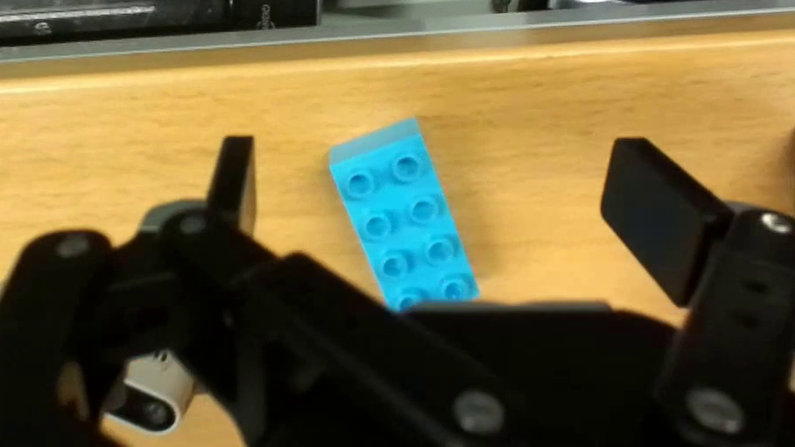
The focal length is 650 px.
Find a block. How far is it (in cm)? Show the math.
Location: (401, 217)
Edges: (358, 240), (448, 205)
Size in pixels = √((448 - 358)² + (240 - 205)²) = 97 px
Physical size ≈ 3.2 cm
Depth = focal length × physical size / size in pixels = 650 × 3.2 / 97 = 21.4 cm
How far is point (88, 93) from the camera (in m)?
0.227
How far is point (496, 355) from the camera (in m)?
0.085
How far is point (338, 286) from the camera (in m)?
0.090
